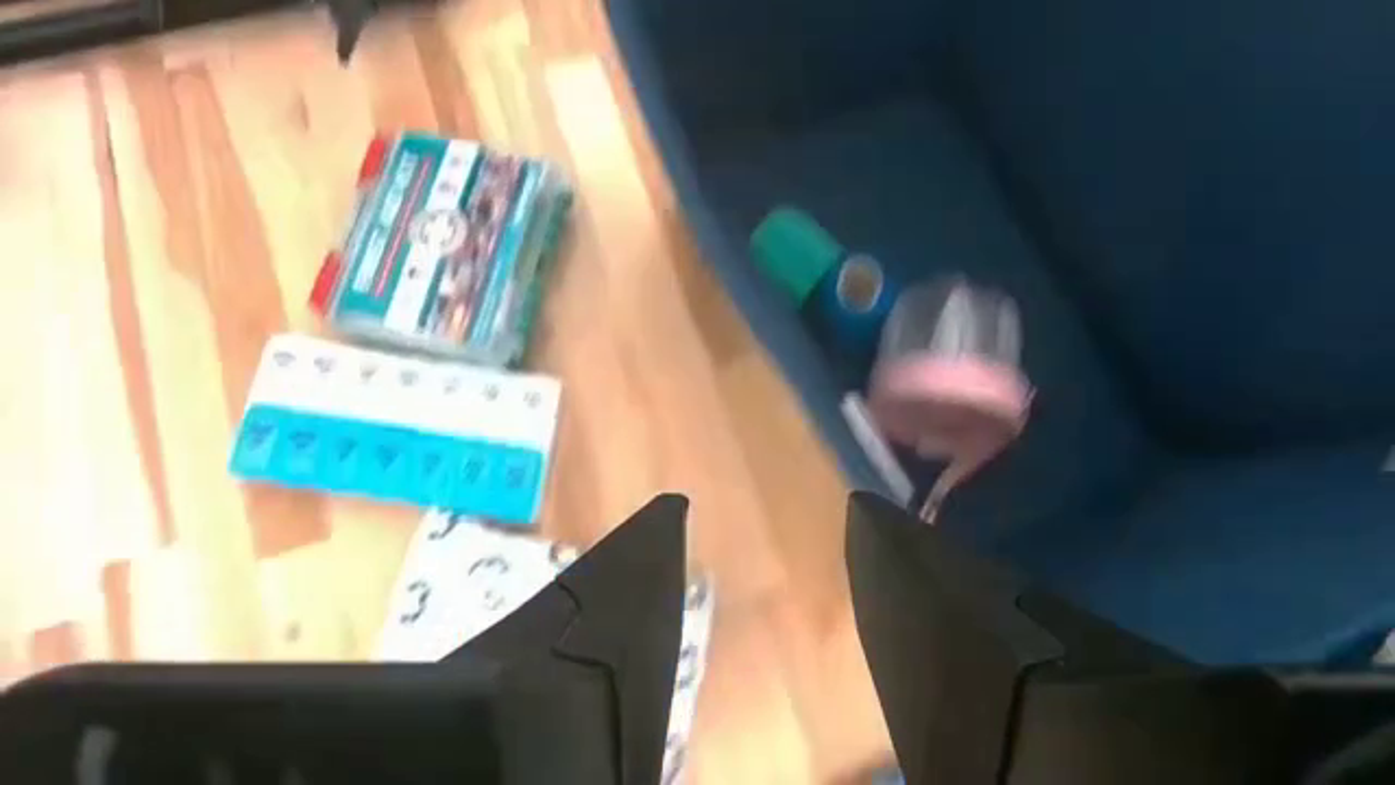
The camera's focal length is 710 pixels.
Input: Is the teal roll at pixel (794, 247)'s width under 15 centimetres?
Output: Yes
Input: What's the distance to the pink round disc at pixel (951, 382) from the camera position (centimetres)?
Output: Roughly 42.2 centimetres from the viewpoint.
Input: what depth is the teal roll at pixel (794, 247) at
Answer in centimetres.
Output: Depth: 48.9 centimetres.
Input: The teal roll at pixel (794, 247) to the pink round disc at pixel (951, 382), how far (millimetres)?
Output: Approximately 143 millimetres.
